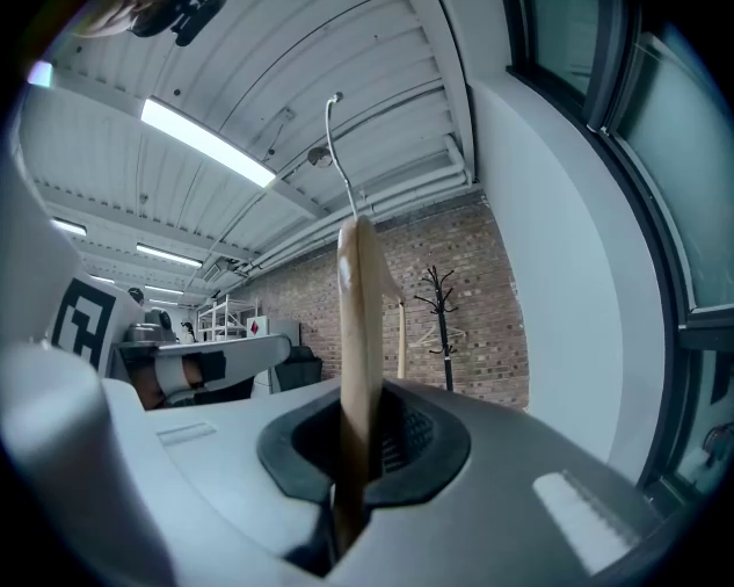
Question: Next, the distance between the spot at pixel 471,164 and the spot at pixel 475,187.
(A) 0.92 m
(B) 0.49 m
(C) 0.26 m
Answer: C

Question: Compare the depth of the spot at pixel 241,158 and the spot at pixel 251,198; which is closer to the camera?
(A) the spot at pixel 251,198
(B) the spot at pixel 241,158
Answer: B

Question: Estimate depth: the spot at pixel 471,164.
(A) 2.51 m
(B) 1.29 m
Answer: B

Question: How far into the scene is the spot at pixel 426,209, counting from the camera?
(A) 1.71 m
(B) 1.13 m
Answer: A

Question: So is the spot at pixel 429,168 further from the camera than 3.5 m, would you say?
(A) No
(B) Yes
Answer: A

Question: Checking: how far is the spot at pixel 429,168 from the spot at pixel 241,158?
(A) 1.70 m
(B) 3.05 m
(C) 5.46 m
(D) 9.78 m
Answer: A

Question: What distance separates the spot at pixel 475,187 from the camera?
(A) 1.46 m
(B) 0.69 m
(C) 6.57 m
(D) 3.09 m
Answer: A

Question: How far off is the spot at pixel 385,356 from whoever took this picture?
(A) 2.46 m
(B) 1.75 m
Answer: B

